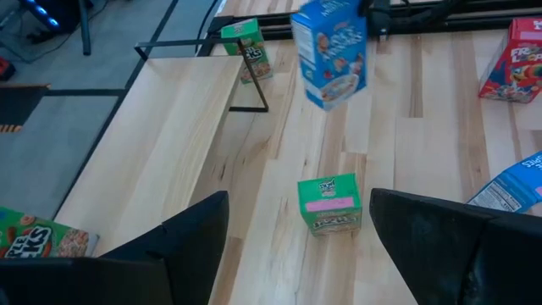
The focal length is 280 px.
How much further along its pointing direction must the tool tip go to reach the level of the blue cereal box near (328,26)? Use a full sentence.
The approach-axis offset between the TCP and the blue cereal box near (328,26) is 21.3 cm.
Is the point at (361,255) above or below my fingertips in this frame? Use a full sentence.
In the frame, the point at (361,255) is below the fingertips.
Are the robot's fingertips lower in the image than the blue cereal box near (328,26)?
Yes.
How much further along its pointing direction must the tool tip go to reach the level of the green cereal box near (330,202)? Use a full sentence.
The approach-axis offset between the TCP and the green cereal box near (330,202) is 18.7 cm.
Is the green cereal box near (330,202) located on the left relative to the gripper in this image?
No
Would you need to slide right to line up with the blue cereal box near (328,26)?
Yes
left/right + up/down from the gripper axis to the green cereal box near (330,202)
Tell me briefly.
Move 5.6 cm to the right and 10.6 cm down.
